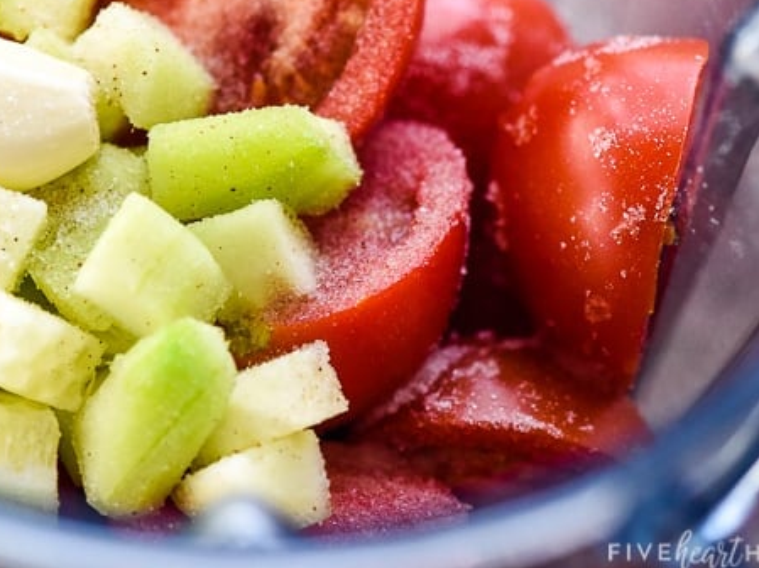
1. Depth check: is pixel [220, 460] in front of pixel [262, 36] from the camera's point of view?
Yes.
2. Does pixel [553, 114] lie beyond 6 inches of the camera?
Yes.
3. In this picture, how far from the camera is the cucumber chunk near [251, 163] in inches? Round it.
11 inches.
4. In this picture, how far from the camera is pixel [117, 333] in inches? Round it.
10 inches.
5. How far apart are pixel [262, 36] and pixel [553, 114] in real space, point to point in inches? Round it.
2 inches.
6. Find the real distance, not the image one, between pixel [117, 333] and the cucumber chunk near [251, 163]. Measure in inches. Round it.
1 inch.
